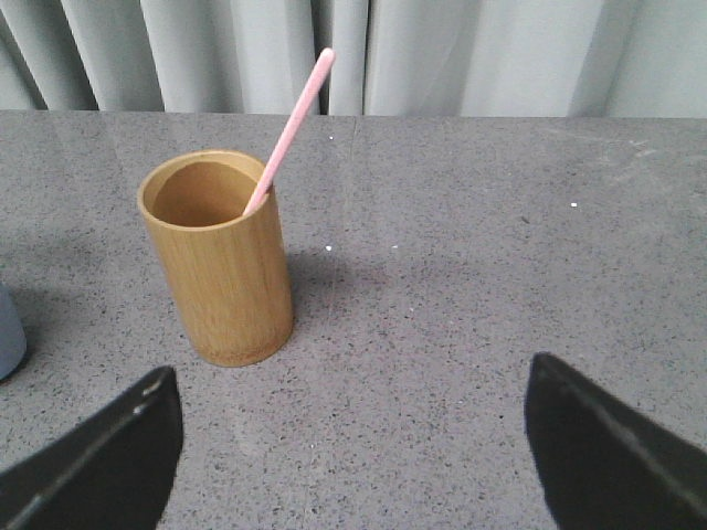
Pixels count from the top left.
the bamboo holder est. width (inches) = 3
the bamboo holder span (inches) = 6
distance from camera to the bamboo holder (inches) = 12
